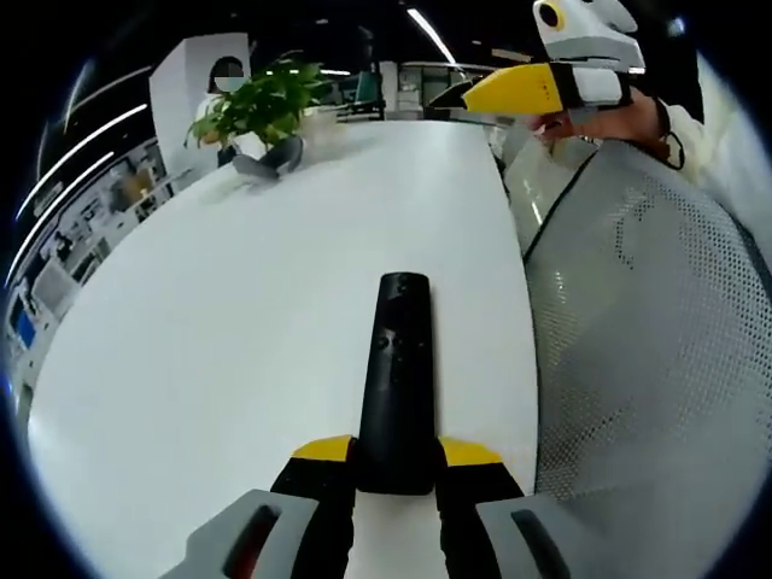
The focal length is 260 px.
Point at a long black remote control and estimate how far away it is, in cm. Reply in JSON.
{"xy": [395, 451], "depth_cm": 9.8}
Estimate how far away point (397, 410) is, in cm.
11.0
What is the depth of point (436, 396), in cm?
14.3
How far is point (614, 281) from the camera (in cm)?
13.4
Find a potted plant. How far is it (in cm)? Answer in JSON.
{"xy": [253, 115], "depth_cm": 37.6}
